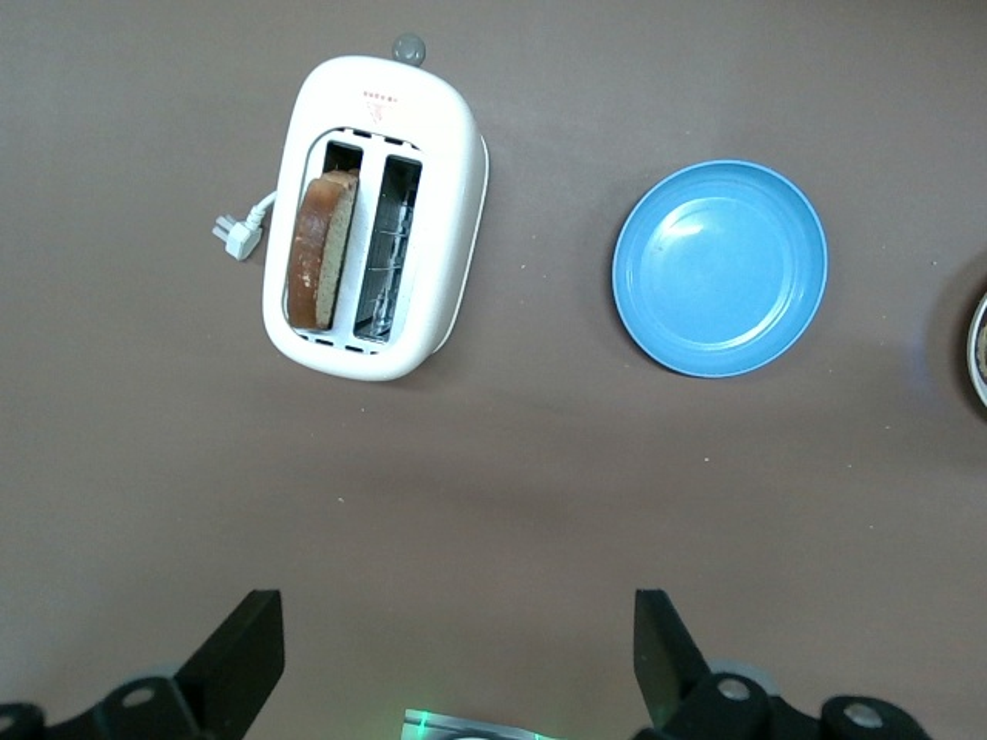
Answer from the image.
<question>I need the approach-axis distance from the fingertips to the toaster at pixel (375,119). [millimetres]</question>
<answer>252 millimetres</answer>
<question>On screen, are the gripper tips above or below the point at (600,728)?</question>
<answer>above</answer>
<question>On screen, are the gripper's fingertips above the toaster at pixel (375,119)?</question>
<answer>no</answer>
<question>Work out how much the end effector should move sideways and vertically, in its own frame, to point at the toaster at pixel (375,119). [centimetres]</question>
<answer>7 centimetres left and 21 centimetres up</answer>
